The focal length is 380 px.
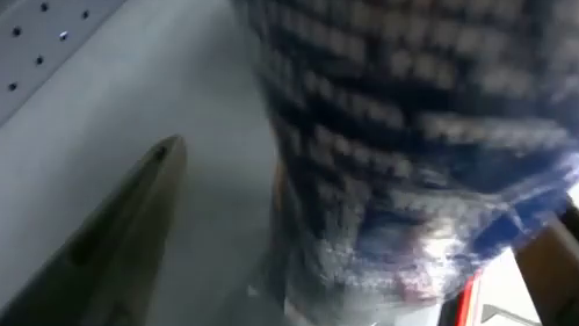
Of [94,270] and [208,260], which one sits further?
[208,260]

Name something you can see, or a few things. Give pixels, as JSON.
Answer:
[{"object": "can", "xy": [400, 125]}]

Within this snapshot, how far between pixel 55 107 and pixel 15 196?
0.207ft

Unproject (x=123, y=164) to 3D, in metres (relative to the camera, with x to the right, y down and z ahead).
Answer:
(-0.097, 0.001, 0.231)

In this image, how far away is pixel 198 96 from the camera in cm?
25.9

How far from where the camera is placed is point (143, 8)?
0.30m

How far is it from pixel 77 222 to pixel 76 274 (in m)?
0.16

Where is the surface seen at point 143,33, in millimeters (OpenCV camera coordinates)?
(-108, -97, 293)

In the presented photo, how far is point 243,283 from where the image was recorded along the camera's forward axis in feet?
0.63

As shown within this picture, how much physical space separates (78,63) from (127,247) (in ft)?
0.77

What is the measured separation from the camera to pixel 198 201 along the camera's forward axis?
0.22 m

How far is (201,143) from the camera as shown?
23.7cm

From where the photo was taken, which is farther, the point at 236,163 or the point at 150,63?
the point at 150,63

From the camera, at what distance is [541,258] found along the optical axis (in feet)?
0.29

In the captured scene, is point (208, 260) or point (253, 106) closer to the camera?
point (208, 260)

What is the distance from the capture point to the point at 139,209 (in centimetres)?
9.0

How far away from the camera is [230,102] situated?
254mm
